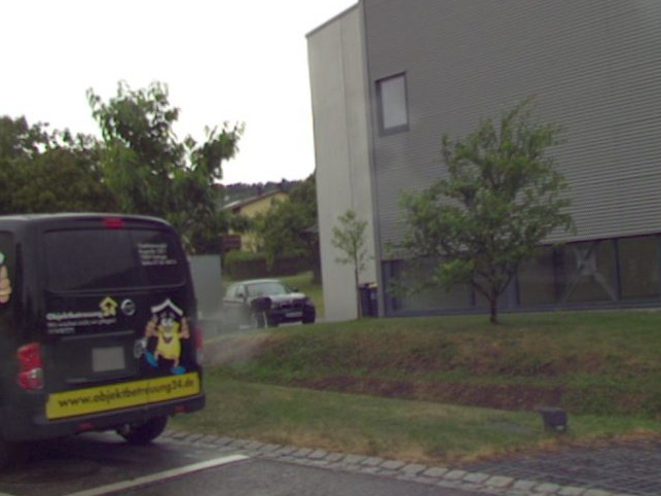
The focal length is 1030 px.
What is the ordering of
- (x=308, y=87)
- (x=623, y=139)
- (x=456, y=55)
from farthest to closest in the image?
1. (x=308, y=87)
2. (x=456, y=55)
3. (x=623, y=139)

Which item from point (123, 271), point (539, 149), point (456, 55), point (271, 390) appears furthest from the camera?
point (456, 55)

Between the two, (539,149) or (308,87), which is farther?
(308,87)

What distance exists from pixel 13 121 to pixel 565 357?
8.69 m

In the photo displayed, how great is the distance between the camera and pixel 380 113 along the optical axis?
1019 inches

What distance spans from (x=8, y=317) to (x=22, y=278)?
0.29 metres

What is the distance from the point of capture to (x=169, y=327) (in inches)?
305

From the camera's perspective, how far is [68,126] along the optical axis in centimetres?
1436

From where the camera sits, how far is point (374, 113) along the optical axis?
84.8ft

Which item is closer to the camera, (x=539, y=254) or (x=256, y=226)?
(x=256, y=226)

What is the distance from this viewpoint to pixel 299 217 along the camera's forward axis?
216 feet

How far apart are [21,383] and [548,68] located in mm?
16917

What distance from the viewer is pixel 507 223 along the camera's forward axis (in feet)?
57.5

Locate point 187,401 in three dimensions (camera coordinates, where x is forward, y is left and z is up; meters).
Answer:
(7.76, 1.08, -1.13)

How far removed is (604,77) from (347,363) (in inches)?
312

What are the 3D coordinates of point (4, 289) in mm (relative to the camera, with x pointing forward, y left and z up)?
(7077, 2247, -279)

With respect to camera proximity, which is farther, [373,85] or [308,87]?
[308,87]

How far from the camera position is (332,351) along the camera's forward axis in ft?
60.9

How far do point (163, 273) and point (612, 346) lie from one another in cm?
910

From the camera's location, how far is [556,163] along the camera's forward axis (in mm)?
18385

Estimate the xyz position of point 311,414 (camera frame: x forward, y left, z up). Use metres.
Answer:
(9.50, 0.17, -1.50)

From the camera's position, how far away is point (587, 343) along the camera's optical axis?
15.4m

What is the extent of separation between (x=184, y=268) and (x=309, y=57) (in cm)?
2443
